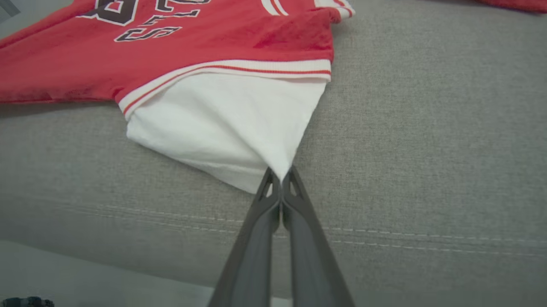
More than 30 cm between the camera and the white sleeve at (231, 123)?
No
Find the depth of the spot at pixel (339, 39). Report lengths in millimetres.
Approximately 177 mm
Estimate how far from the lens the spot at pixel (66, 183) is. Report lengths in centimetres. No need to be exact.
Approximately 15 cm
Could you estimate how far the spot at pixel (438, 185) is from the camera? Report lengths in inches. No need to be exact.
Approximately 4 in
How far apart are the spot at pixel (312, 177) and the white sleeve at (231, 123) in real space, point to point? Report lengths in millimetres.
Approximately 57 mm
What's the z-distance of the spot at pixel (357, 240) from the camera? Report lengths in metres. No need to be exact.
Approximately 0.11 m
